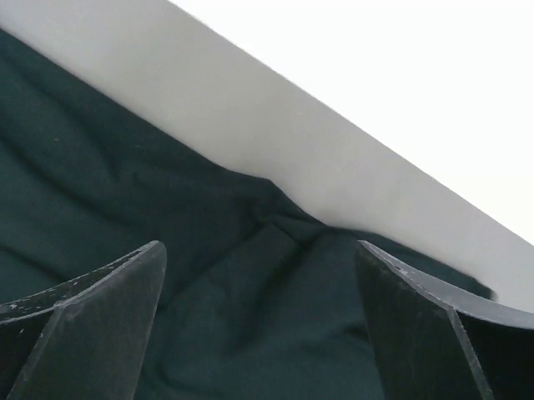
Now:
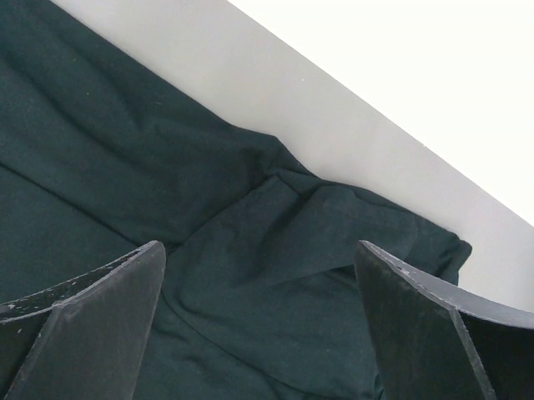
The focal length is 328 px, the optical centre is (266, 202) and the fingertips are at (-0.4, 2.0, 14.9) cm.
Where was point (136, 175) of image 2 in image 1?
[112, 230]
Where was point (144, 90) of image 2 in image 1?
[122, 133]
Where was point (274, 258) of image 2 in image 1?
[272, 319]
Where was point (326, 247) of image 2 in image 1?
[330, 304]
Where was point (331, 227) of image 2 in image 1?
[337, 279]
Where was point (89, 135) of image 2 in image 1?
[57, 187]
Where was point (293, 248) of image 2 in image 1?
[293, 306]
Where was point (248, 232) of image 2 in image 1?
[241, 289]
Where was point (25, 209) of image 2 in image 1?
out of view
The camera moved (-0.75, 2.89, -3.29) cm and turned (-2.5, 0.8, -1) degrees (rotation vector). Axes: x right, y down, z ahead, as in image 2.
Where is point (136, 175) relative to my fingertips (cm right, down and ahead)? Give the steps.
Match in image 1: (112, 230)
Lens distortion: small
Corrected for the turn = (112, 230) rotated by (2.5, -0.8, 1) degrees = (106, 213)
Shift in y = 213 - 175 = 38 px
Pixels from centre = 213 - 202 = 11 px
Depth = (focal length · move down - pixels from centre · move ahead) / shift = (328 · 2.89 - 11 · (-3.29)) / 38 = (947.92 - (-36.19)) / 38 = 984.11 / 38 = 25.9 cm
Right of the camera ≈ -10.4 cm
Down from the camera ≈ -2.2 cm
From the fingertips = (right, down, depth) - fingertips = (-10.4, -2.2, 25.9) - (-0.4, 2.0, 14.9) = (-10.0, -4.2, 11.0) cm
Between the fingers? no
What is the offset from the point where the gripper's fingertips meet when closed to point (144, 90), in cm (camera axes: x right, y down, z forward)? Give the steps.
Match in image 1: (122, 133)
Lens distortion: small
Corrected for the turn = (122, 133) rotated by (2.5, -0.8, 1) degrees = (116, 115)
Shift in x = 116 - 144 = -28 px
Pixels from centre = 116 - 266 = -150 px
Depth = (focal length · move right - pixels from centre · move ahead) / shift = (328 · (-0.75) - (-150) · (-3.29)) / (-28) = (-246 - 493.5) / (-28) = -739.5 / (-28) = 26.4 cm
Right of the camera = (x - centre x) · depth / focal length = (144 - 266) · 26.4 / 328 = -9.8 cm
Down from the camera = (y - centre y) · depth / focal length = (90 - 202) · 26.4 / 328 = -9.0 cm
From the fingertips = (right, down, depth) - fingertips = (-9.8, -9.0, 26.4) - (-0.4, 2.0, 14.9) = (-9.4, -11.0, 11.5) cm
Between the fingers? no
